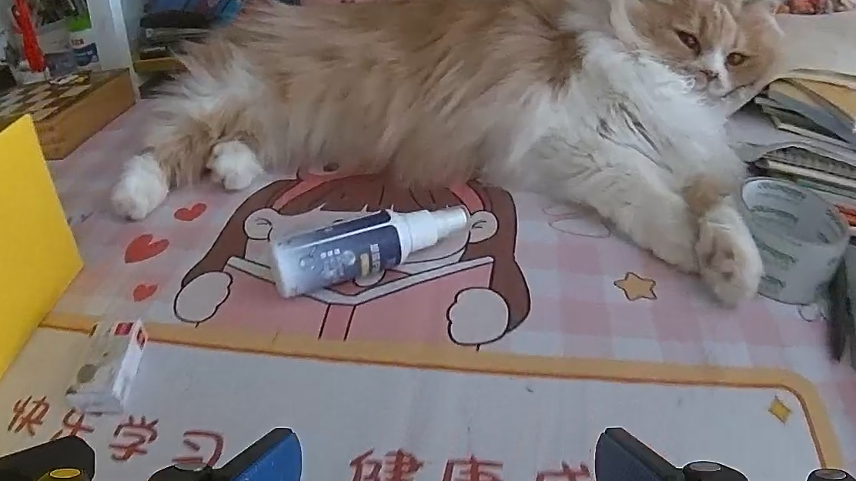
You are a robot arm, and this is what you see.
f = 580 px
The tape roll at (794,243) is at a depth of 28.5 cm.
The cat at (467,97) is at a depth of 36.8 cm.
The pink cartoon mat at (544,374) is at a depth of 27.1 cm.
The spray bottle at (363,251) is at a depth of 30.7 cm.
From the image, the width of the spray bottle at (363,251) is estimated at 3.1 cm.
